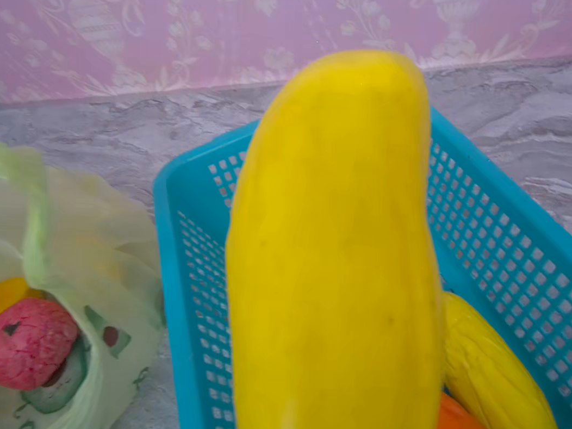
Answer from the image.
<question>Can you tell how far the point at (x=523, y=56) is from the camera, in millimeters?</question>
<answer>approx. 505mm</answer>
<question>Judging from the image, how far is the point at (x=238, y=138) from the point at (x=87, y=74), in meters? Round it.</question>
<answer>approx. 0.47m</answer>
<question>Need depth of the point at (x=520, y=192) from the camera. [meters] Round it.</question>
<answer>approx. 0.25m</answer>
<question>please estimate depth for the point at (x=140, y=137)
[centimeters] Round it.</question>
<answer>approx. 57cm</answer>
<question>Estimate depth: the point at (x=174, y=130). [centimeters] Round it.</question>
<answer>approx. 56cm</answer>
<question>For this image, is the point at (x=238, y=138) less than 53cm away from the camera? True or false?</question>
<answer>true</answer>
